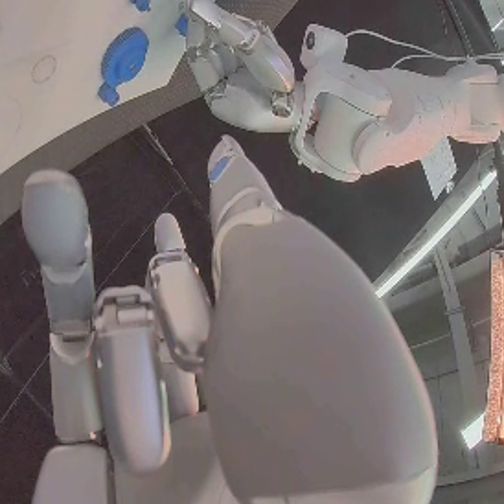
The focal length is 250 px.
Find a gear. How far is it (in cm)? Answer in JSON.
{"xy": [122, 61], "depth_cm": 21.7}
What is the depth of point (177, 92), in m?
0.479
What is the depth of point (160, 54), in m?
0.301
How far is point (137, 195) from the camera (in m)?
0.963
